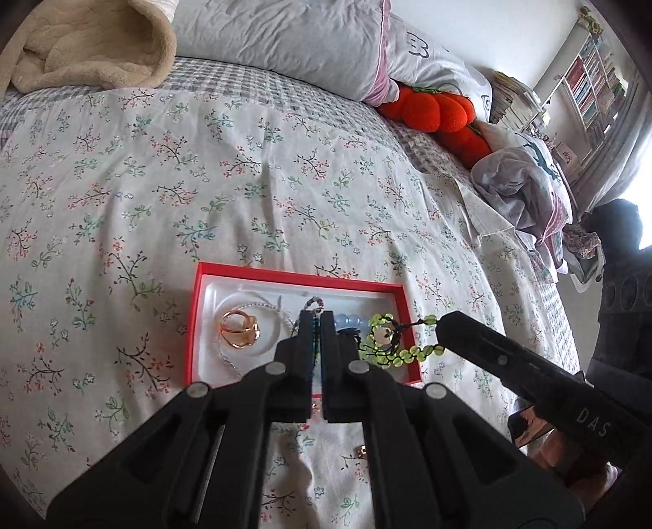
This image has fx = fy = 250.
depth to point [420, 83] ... 24.7 inches.
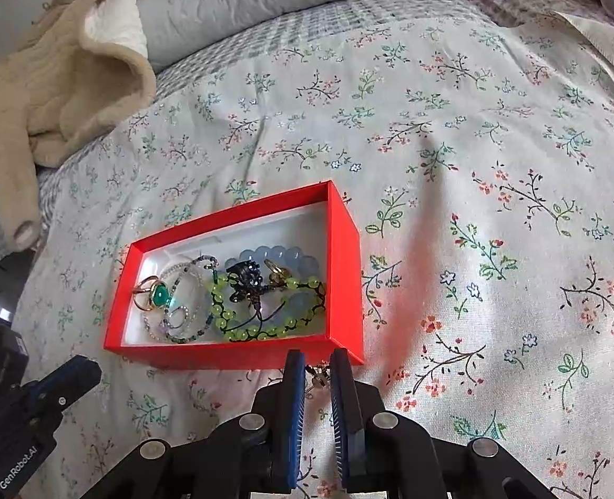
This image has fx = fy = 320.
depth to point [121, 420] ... 8.7 inches.
